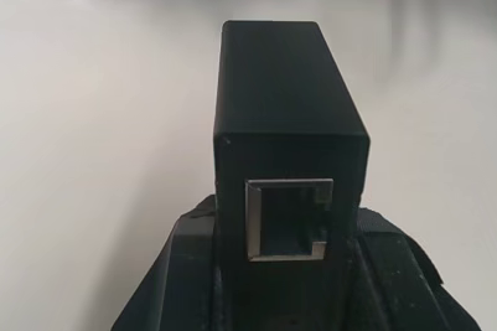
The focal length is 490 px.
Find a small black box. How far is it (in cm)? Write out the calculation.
Location: (291, 140)
Edges: (217, 211), (356, 211)
Span in the image = 356 - 217 = 139 px
Actual span ≈ 1.9 cm
Depth = focal length * actual span / span in the image = 490 * 1.9 / 139 = 6.7 cm
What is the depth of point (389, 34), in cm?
29.8
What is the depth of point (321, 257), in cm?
7.2
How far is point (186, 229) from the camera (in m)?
0.079
